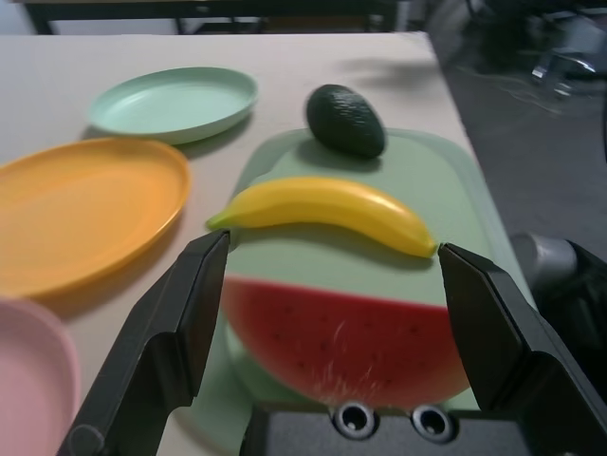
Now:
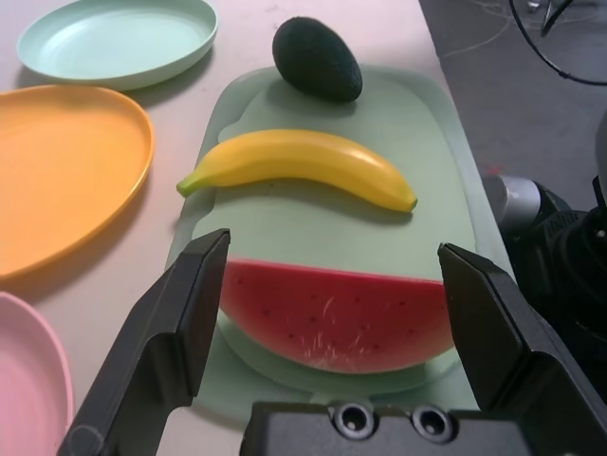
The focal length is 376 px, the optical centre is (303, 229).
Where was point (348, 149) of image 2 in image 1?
[370, 195]
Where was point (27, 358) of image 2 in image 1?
[44, 372]
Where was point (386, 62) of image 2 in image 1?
[411, 126]
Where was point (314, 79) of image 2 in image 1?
[341, 137]
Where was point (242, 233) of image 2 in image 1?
[261, 266]
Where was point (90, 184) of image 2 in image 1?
[128, 220]
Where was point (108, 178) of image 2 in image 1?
[145, 215]
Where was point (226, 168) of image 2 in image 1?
[252, 208]
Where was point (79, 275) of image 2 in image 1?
[105, 300]
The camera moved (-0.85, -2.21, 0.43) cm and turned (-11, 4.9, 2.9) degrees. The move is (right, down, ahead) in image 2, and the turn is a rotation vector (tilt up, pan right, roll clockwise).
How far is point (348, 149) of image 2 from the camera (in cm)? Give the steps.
In image 1: (370, 195)
Lens distortion: small
Without the rotation = (370, 195) rotated by (11, -4.9, -2.9) degrees = (335, 118)
Parallax in y = 118 - 149 = -31 px
Pixels from centre = 118 - 229 = -111 px
Depth = (focal length * move down - pixels from centre * move ahead) / parallax = (376 * (-2.21) - (-111) * 0.43) / (-31) = (-830.96 - (-47.73)) / (-31) = -783.23 / (-31) = 25.3 cm
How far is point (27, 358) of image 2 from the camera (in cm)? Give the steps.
In image 1: (44, 372)
Lens distortion: small
Without the rotation = (44, 372) rotated by (11, -4.9, -2.9) degrees = (16, 314)
Parallax in y = 314 - 358 = -44 px
Pixels from centre = 314 - 229 = 85 px
Depth = (focal length * move down - pixels from centre * move ahead) / parallax = (376 * (-2.21) - 85 * 0.43) / (-44) = (-830.96 - 36.55) / (-44) = -867.51 / (-44) = 19.7 cm
